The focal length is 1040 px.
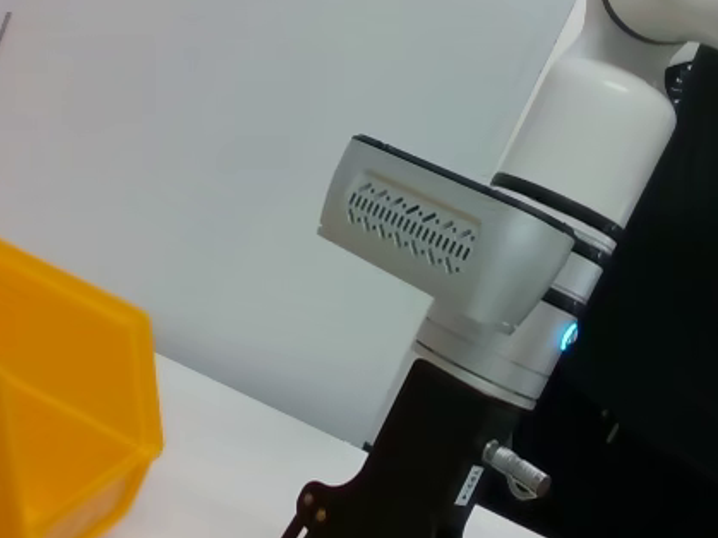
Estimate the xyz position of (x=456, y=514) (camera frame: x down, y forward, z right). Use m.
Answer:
(0.100, 0.427, 0.040)

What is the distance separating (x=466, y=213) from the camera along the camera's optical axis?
394mm

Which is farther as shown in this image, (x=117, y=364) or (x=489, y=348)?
(x=117, y=364)

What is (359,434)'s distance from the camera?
34.97 inches

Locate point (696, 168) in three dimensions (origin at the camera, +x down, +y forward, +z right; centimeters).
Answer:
(-9.5, 99.6, 31.7)

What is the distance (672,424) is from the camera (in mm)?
1061

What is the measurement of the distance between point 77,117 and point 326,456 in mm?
335

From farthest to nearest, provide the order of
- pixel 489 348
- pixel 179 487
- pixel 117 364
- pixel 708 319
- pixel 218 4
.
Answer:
pixel 708 319 → pixel 218 4 → pixel 179 487 → pixel 117 364 → pixel 489 348

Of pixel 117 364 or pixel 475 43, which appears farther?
pixel 475 43

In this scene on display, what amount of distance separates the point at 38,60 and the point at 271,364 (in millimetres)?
309

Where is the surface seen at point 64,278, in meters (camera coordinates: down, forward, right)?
(0.005, 0.522, -0.148)

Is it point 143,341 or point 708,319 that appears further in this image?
point 708,319

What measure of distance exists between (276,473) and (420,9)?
372 mm

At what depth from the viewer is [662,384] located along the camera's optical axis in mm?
1052

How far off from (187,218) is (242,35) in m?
0.154

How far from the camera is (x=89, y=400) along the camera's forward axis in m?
0.522

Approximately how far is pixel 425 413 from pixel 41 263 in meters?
0.220

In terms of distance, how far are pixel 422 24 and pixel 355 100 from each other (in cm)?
7.8

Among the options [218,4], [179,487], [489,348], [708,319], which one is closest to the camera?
[489,348]

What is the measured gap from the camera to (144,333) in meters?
0.521

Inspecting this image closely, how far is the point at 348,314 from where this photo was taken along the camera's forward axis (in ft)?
2.839

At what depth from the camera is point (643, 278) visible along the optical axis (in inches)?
40.53

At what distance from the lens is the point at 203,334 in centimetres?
86.9
